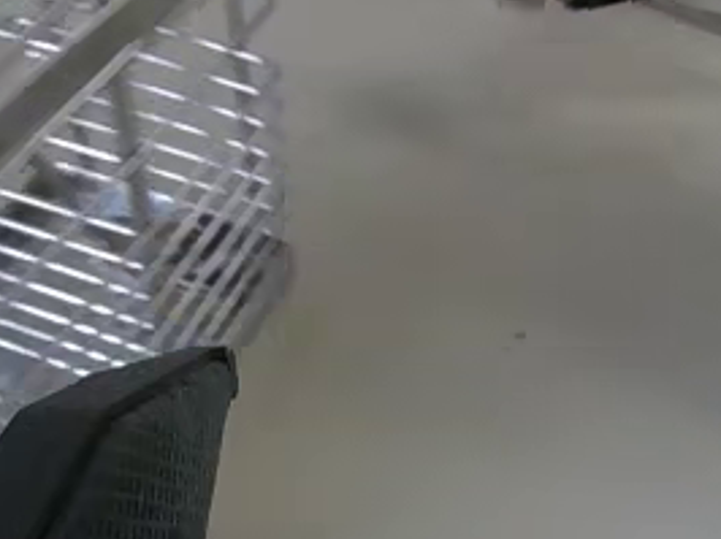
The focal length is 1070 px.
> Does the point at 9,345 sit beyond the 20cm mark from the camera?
yes
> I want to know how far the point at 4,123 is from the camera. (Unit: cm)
about 19.1cm
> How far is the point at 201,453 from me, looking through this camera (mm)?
about 97mm
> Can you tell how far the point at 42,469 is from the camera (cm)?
about 7.3cm
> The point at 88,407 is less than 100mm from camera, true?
yes
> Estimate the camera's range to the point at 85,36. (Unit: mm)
about 207mm
